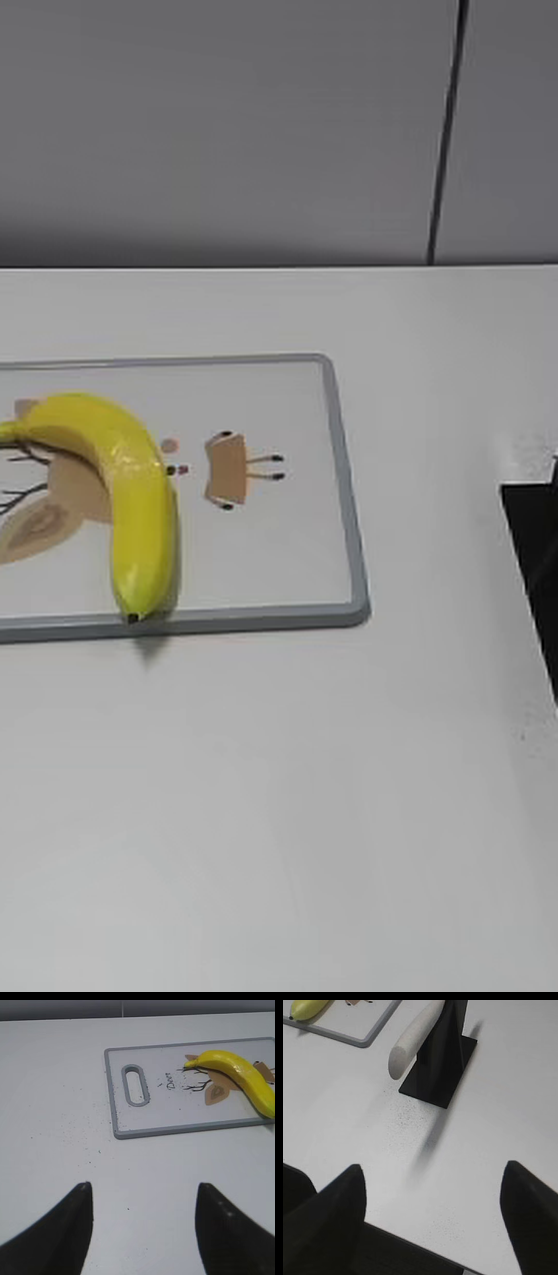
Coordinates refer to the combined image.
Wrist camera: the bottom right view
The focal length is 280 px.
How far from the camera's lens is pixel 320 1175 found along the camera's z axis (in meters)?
0.357

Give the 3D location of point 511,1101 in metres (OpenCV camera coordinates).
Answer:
(0.137, -0.054, 0.413)

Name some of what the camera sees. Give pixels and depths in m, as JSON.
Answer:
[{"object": "stand", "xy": [440, 1056], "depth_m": 0.377}]

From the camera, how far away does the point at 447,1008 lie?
0.330m

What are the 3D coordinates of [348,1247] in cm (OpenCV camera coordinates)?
(-2.5, 3.9, 10.3)

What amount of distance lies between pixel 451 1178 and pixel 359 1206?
25.0 centimetres

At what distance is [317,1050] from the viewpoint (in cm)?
46.1

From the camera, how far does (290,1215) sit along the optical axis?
0.084 metres

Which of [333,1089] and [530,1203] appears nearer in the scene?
[530,1203]

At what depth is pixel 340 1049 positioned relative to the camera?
1.519 feet

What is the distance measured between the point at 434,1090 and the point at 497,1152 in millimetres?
130

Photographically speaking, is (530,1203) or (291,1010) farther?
(291,1010)

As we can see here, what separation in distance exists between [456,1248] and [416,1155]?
122 millimetres

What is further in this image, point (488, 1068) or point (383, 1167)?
point (488, 1068)

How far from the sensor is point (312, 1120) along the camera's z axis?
0.397 meters

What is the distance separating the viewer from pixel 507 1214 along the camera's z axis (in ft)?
0.376

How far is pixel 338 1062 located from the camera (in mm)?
449

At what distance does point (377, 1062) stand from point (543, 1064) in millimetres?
270
